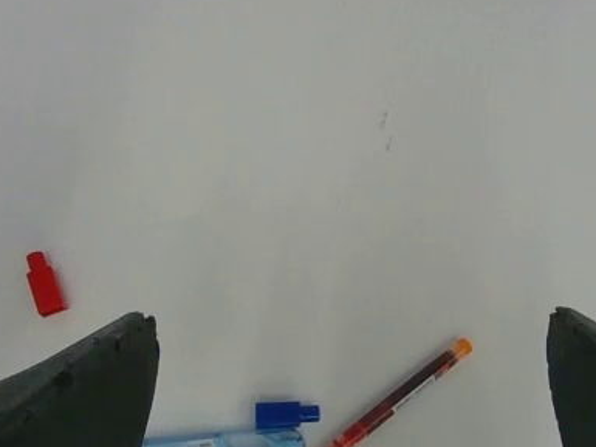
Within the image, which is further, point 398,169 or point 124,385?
point 398,169

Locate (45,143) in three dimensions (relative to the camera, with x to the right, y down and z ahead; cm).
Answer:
(-14.3, -4.6, 39.8)

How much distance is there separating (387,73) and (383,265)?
0.13m

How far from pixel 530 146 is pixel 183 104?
8.61 inches

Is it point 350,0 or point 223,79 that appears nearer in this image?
point 223,79

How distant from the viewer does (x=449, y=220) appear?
39.7cm

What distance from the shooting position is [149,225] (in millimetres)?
384

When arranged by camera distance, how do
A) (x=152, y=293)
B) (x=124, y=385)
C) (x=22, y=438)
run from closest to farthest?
1. (x=22, y=438)
2. (x=124, y=385)
3. (x=152, y=293)

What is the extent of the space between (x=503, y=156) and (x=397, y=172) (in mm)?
71

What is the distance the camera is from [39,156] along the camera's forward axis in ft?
1.29

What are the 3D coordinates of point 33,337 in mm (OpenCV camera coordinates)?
(-136, 60, 357)

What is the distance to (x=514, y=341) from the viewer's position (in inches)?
14.67

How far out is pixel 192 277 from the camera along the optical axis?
0.37 m

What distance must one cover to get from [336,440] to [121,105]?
0.755 ft

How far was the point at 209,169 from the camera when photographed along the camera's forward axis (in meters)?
0.40

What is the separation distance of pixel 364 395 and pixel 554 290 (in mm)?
131

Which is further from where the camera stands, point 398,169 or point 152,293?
point 398,169

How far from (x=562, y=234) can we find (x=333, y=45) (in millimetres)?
189

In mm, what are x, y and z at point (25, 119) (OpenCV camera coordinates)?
(-156, -60, 402)

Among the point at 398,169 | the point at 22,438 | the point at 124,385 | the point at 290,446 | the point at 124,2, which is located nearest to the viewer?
the point at 22,438

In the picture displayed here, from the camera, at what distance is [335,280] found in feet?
1.24

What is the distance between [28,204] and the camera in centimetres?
38.4

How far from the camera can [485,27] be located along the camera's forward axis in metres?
0.45
